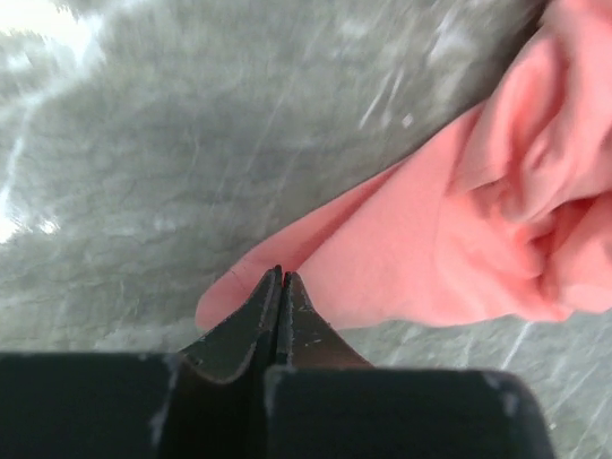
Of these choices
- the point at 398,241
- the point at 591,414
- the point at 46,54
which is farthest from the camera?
the point at 591,414

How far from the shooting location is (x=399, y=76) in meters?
0.176

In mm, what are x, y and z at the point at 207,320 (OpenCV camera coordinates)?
(-38, 35, 169)

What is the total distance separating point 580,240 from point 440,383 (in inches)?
7.41

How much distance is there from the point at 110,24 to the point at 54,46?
17 mm

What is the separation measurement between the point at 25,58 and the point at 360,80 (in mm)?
111

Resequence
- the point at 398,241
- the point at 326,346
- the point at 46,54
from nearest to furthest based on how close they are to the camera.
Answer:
the point at 326,346, the point at 46,54, the point at 398,241

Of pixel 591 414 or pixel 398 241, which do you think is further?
pixel 591 414

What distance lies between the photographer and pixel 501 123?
0.566 feet

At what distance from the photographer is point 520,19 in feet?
0.637

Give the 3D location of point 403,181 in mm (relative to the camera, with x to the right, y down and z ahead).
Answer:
(41, -20, 185)

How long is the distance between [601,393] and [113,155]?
354 mm

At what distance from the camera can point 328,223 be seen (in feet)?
0.589

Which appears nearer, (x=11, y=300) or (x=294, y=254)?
(x=11, y=300)

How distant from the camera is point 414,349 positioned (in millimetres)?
222

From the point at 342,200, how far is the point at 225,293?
5.9 centimetres

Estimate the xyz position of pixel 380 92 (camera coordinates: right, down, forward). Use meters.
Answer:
(0.029, -0.054, 0.175)

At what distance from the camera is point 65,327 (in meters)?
0.148

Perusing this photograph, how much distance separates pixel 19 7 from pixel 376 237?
14.3 cm

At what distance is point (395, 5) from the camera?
167 mm

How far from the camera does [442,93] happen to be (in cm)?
18.7

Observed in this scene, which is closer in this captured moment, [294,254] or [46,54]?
[46,54]

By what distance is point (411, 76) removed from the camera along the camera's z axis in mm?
178
